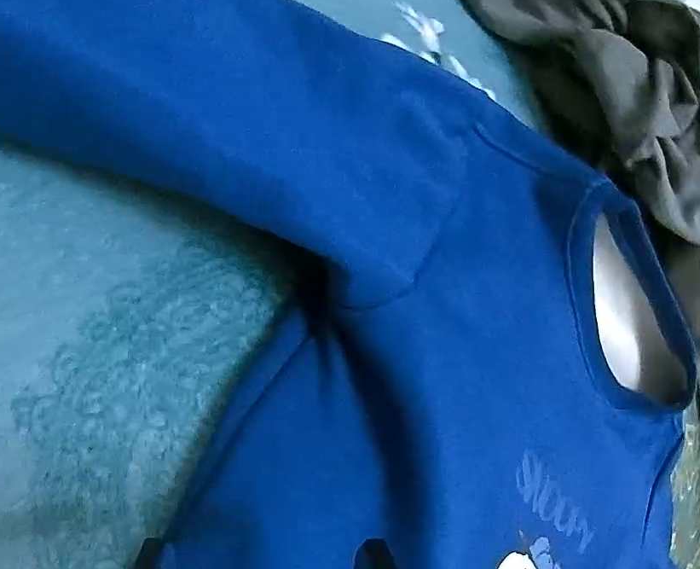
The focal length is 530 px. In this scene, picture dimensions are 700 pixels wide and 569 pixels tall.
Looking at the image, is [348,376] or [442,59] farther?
[442,59]

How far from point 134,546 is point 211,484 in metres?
0.032

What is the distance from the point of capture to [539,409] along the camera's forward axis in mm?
263

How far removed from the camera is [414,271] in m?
0.209

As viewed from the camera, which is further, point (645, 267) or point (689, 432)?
point (689, 432)

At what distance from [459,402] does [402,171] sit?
10.0 cm

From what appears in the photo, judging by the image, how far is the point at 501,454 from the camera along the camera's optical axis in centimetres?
23.4

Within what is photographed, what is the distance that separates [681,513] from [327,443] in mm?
528

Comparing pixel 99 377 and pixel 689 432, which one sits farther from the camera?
pixel 689 432

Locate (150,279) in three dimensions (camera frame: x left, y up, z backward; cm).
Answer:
(6.2, 0.3, -15.6)

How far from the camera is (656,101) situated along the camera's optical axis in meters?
0.298

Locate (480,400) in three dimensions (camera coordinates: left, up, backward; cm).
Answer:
(-5.9, -4.9, -22.6)

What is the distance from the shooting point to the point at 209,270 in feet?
0.555

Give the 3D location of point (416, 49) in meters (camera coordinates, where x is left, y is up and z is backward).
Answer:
(-0.041, 0.135, -0.275)

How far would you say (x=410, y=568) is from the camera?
180 mm

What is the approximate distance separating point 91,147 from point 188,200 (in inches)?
1.52

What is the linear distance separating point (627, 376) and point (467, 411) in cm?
19.0

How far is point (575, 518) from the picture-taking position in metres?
0.281

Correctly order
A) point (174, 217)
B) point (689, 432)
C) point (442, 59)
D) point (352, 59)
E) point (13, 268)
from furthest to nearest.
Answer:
point (689, 432)
point (442, 59)
point (352, 59)
point (174, 217)
point (13, 268)

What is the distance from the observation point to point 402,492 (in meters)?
0.187

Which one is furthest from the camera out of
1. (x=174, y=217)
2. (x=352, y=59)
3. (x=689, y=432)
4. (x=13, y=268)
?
(x=689, y=432)

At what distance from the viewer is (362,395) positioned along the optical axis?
18.9cm
